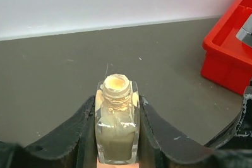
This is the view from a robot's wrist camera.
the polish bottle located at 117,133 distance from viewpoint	10.9 centimeters
